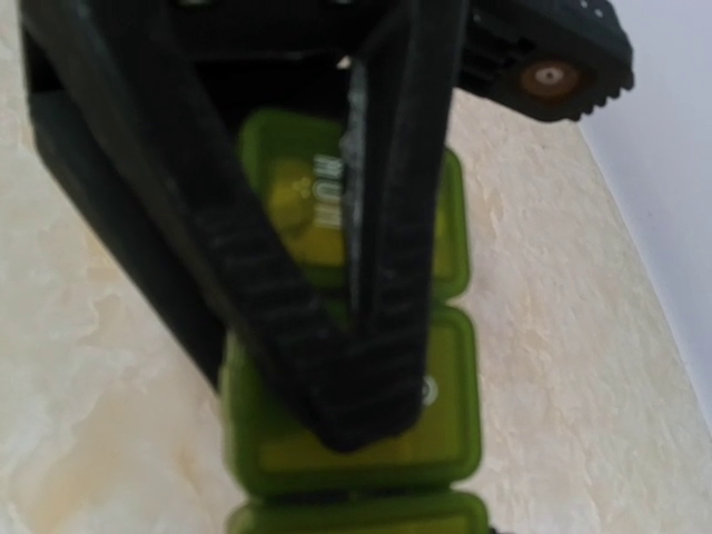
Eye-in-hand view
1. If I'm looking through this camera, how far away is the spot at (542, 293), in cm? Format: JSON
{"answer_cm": 37.2}
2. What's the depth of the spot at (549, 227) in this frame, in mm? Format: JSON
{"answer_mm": 413}
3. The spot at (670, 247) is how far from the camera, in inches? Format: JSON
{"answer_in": 19.8}
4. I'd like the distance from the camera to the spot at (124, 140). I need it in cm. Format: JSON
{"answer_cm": 6.4}
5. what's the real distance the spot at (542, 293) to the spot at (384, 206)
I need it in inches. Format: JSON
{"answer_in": 12.7}
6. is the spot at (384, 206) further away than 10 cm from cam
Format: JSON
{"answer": false}
